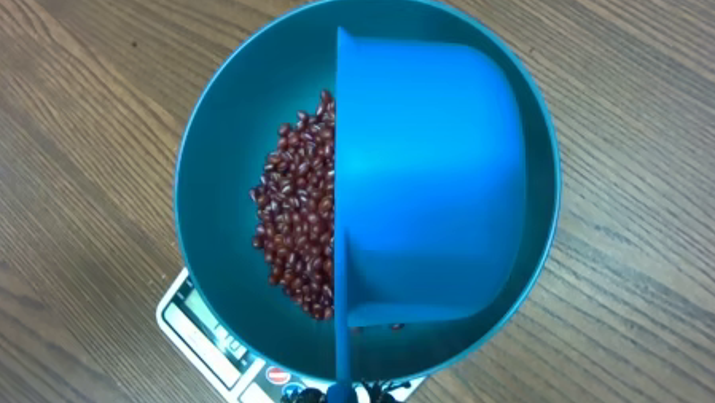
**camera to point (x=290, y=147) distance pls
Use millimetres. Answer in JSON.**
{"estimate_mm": 281}

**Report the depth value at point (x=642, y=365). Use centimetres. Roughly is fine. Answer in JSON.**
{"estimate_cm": 27}

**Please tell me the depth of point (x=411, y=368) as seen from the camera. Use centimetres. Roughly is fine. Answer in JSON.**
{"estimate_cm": 21}

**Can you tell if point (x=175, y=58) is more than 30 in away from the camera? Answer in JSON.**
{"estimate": false}

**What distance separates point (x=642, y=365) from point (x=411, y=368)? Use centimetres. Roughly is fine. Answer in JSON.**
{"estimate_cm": 15}

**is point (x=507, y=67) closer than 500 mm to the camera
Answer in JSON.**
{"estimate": true}

